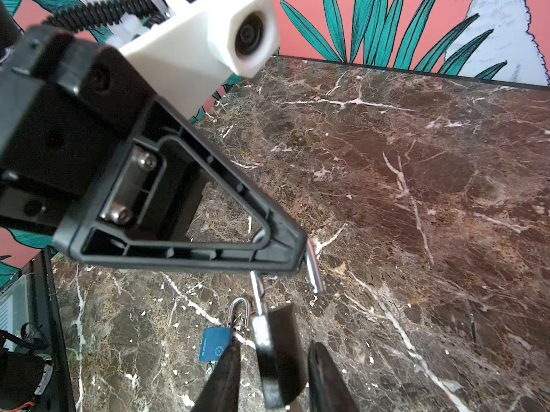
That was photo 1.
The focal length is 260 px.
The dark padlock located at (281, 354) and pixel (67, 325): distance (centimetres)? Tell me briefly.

Approximately 50.8 centimetres.

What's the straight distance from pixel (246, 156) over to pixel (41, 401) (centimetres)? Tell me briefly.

Close to 47.0 centimetres.

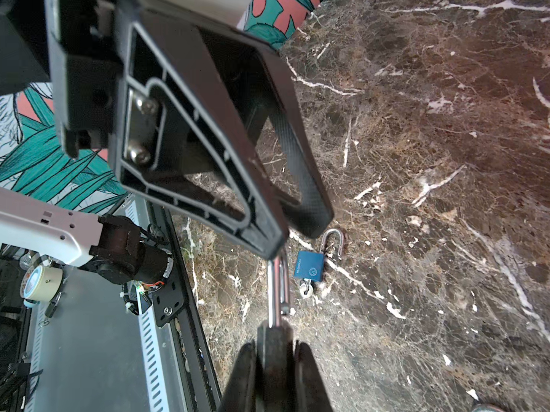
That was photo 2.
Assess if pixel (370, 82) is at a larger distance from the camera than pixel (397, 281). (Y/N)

Y

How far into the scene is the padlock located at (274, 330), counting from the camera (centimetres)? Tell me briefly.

That's 8.3 centimetres.

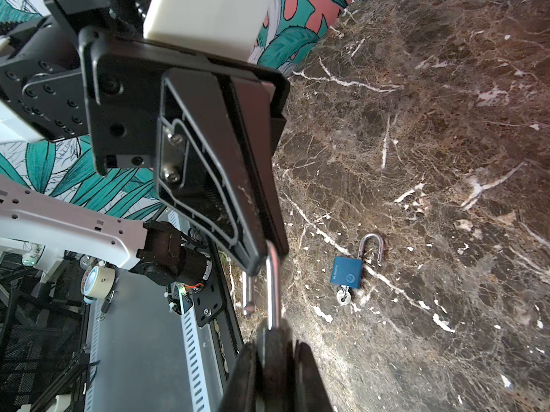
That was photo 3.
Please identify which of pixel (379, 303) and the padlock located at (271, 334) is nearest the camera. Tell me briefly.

Should be the padlock located at (271, 334).

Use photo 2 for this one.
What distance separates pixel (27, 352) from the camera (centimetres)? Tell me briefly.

Close to 63.5 centimetres.

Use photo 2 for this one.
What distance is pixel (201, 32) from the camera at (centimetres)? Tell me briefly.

It's 9.6 centimetres away.

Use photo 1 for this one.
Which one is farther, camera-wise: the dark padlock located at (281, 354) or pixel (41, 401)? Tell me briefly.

Pixel (41, 401), it's more distant.

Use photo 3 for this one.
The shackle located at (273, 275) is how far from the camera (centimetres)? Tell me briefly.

Maybe 9.0 centimetres.

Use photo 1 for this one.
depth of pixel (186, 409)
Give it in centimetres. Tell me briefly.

Depth: 28.8 centimetres.

